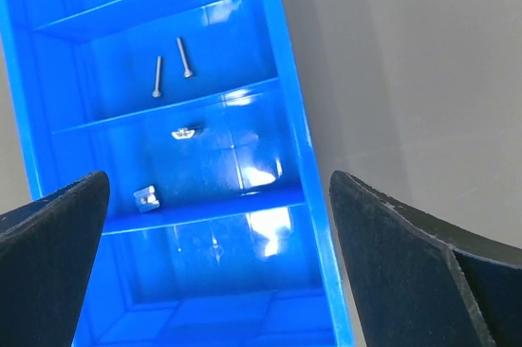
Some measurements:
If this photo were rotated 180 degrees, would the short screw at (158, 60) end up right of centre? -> yes
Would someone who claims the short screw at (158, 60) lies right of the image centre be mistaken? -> yes
